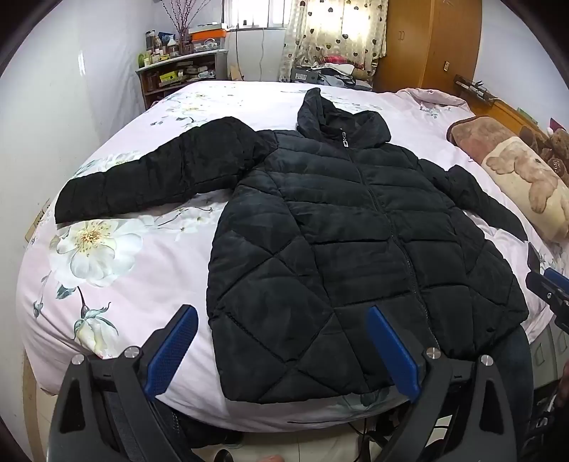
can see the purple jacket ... no
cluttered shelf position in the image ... <181, 71>
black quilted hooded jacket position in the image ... <349, 242>
